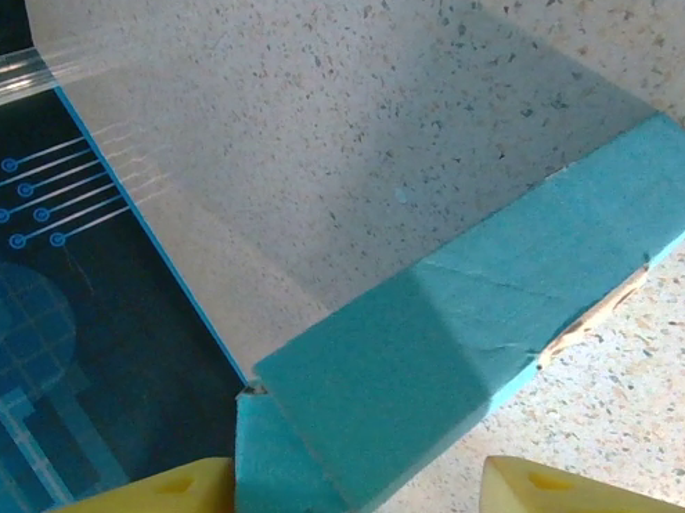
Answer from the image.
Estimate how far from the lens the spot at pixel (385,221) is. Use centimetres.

~26.7 cm

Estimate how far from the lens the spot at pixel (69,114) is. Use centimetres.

~73.2 cm

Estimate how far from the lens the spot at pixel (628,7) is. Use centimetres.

~13.8 cm

